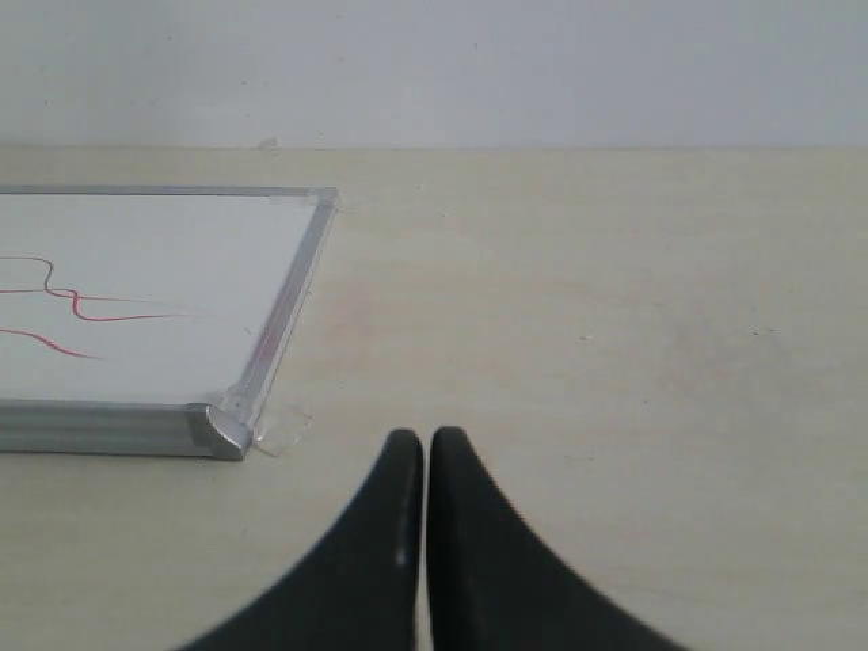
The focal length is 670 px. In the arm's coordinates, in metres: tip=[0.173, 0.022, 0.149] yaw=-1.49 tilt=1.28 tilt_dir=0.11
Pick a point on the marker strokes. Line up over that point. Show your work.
Marker strokes: at (77, 307)
Spot straight below the gripper: below the picture
Error right in the picture ≈ -0.233 m
Error up in the picture ≈ 0.264 m
Picture right, in the arm's axes = (cos(yaw), sin(yaw)) = (cos(-1.49), sin(-1.49)) = (0.081, -0.997)
Picture up, in the arm's axes = (-sin(yaw), cos(yaw)) = (0.997, 0.081)
Move = error right × picture right + error up × picture up = -0.233 × (0.081, -0.997) + 0.264 × (0.997, 0.081) = (0.244, 0.254) m
New position = tip + move = (0.173, 0.022) + (0.244, 0.254) = (0.417, 0.276) m
Distance to move = √(0.244² + 0.254²) = 0.352 m
Lined up before the move (within 0.02 m)? 0.352 ≥ 0.02, so no
